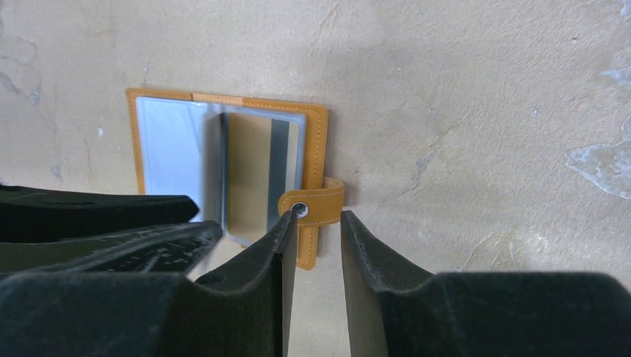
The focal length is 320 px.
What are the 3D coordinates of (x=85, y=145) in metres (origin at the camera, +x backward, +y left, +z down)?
(-0.281, 0.208, -0.034)

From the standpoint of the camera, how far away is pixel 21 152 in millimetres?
321

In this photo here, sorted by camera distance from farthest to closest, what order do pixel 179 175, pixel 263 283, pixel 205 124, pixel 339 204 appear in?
pixel 179 175, pixel 205 124, pixel 339 204, pixel 263 283

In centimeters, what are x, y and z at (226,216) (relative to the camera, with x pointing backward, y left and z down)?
(-23.3, 6.8, 2.3)

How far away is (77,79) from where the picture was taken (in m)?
0.263

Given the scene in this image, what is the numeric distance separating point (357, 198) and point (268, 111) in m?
0.075

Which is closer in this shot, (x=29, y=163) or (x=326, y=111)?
(x=326, y=111)

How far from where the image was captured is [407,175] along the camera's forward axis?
0.179 m

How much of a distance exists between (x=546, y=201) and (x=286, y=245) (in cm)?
13.3

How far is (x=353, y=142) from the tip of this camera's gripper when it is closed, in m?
0.057

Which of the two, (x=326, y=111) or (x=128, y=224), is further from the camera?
(x=326, y=111)

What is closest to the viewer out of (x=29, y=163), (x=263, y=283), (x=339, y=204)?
(x=263, y=283)

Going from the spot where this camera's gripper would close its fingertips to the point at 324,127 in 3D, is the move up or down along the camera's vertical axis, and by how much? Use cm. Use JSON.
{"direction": "up", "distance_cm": 4.7}

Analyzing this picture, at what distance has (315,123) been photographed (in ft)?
0.598

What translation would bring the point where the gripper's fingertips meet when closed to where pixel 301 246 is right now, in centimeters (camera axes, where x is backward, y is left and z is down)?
(-5.4, 1.1, 2.4)

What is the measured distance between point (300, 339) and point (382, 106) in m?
0.179

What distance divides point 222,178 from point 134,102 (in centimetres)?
9.3

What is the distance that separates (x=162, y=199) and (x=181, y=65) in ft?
0.334

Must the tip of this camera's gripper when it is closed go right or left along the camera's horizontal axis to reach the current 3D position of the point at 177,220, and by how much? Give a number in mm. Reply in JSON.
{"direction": "left", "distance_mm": 78}

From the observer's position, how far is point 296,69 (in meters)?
0.188

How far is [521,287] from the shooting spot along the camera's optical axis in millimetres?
33

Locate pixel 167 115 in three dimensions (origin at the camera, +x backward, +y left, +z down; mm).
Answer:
(-222, 107, -47)

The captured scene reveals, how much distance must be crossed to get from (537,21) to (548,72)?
2.2 centimetres

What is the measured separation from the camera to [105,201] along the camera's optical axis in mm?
149

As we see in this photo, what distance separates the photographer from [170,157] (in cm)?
23.1

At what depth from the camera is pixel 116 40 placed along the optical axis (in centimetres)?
23.6

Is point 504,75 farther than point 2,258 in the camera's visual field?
Yes
